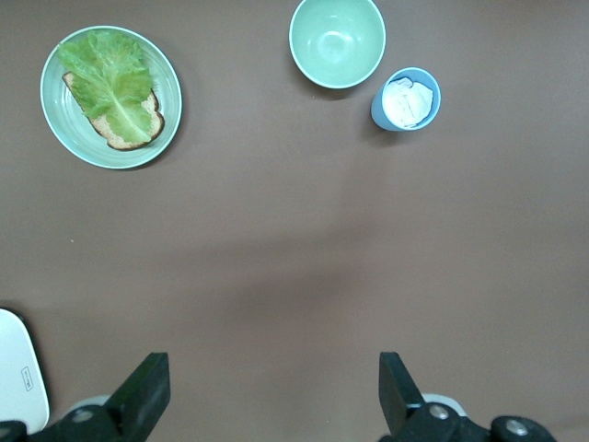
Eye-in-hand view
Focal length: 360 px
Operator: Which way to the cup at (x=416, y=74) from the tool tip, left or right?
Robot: right
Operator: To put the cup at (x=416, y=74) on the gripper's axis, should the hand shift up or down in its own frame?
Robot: up
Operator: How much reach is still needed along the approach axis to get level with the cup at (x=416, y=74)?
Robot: 33.3 centimetres
